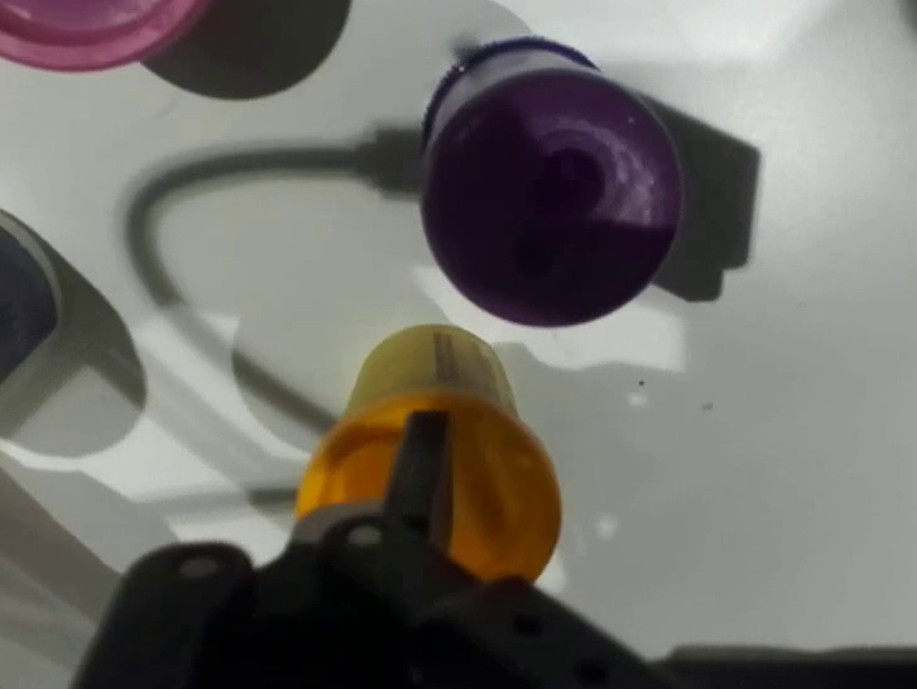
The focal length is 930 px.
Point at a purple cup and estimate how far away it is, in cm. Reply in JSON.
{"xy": [550, 197], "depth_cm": 15.5}
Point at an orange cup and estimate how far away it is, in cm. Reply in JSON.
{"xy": [512, 488], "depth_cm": 18.1}
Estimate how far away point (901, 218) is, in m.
0.23
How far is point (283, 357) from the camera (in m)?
0.23
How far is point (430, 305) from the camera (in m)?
0.22
